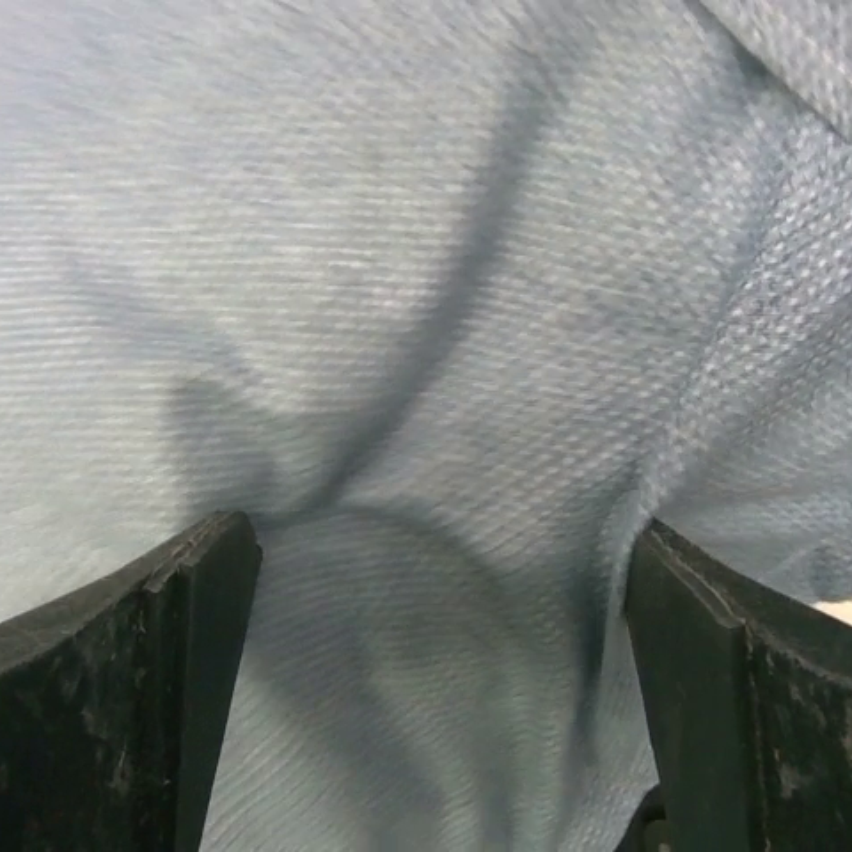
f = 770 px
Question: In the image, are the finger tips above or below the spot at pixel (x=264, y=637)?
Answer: above

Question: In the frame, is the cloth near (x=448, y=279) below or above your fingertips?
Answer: above

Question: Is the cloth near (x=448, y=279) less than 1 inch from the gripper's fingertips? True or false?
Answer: false

